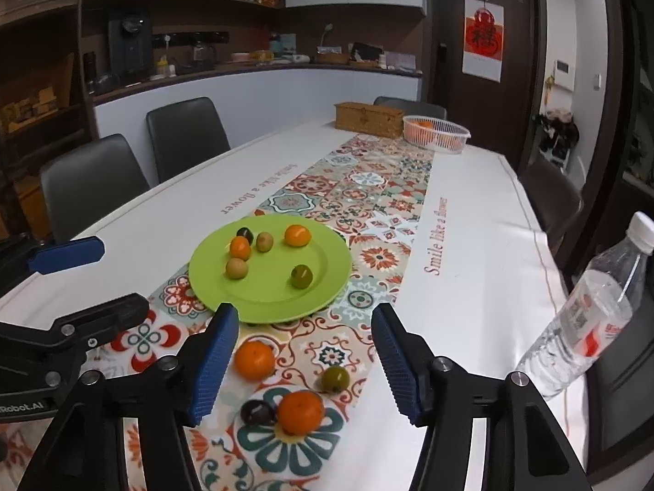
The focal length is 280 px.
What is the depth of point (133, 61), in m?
1.07
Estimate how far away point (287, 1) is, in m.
1.60
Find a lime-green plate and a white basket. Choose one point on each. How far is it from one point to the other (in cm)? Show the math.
Lime-green plate: at (255, 301), depth: about 32.6 cm
White basket: at (436, 133), depth: about 81.6 cm
Gap in the image plane: about 63.7 cm
Depth gap = 81.6 - 32.6 = 49.0 cm
Total distance = sqrt(gap in the image plane^2 + depth gap^2) = sqrt(63.7^2 + 49.0^2) = 80.4 cm
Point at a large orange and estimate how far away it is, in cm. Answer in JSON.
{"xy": [301, 412], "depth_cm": 19.3}
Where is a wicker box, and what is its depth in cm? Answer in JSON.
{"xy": [368, 114], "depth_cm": 96.4}
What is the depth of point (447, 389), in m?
0.06
